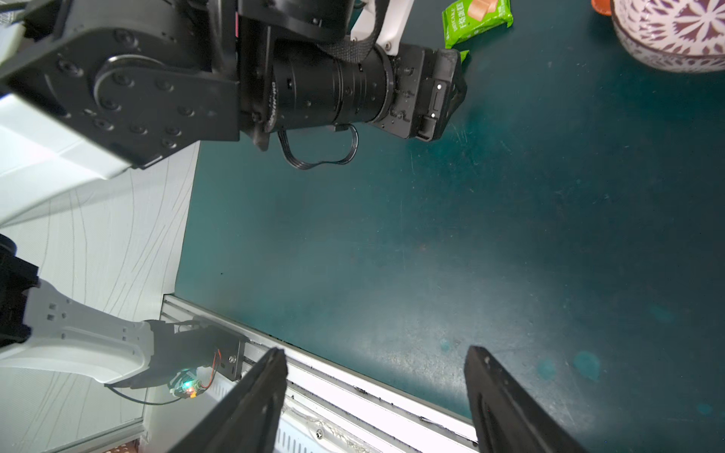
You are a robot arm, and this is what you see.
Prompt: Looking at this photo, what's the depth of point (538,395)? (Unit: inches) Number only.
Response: 8.5

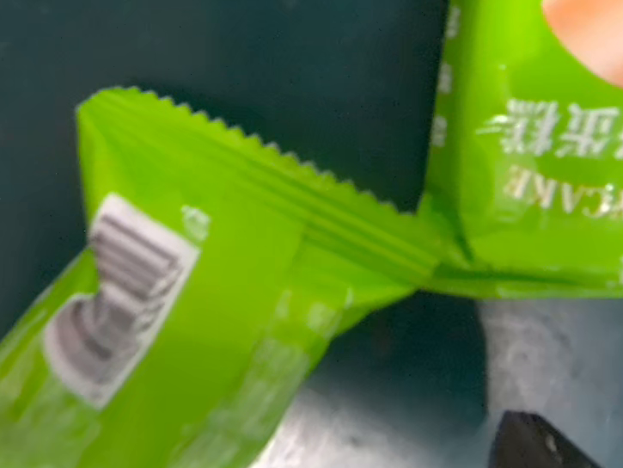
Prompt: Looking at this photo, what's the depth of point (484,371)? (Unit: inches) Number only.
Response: 4.9

